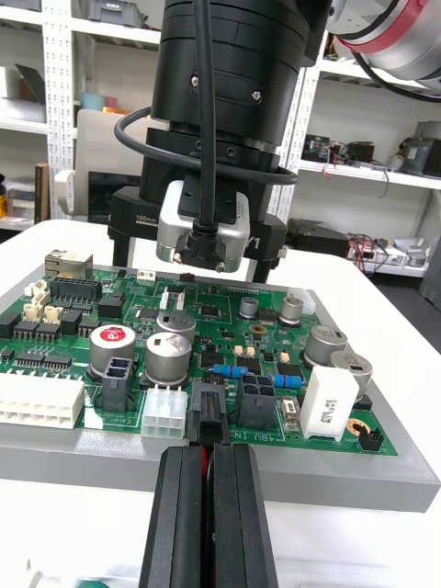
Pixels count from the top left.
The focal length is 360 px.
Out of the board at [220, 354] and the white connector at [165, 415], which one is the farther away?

board

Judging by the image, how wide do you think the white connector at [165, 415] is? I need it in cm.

1.4

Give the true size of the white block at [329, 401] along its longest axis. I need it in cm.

2.4

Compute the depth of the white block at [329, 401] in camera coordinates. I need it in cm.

11.3

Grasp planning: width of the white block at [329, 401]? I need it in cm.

1.5

